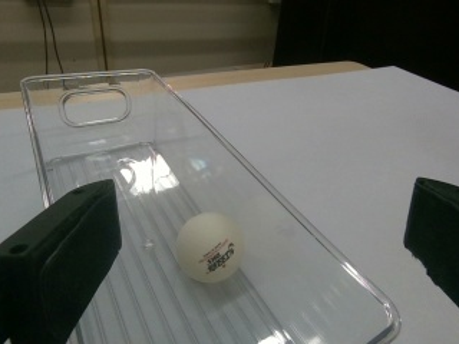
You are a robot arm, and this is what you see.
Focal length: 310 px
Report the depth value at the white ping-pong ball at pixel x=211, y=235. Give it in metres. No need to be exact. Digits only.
0.17
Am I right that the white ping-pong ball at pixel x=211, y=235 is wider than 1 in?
yes
